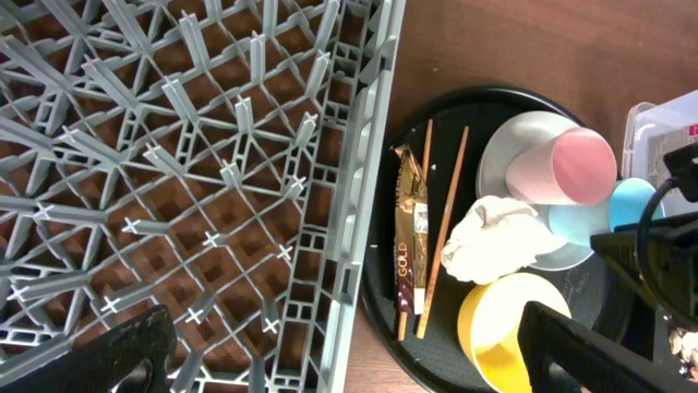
> Where is the white tissue left-right relative to the gripper fingers, and how far? [centimetres] Roughly is fine.
right: 15 cm
> Do you need to move left to be aligned with the pink cup? True or false?
false
> Distance from the jaw tips to the white tissue along the approach axis? [centimetres] Roughly is fine.
approx. 23 cm
> I need the approach-axis distance from the fingertips to the pink cup. [centimetres] Roughly is fine.
approx. 24 cm
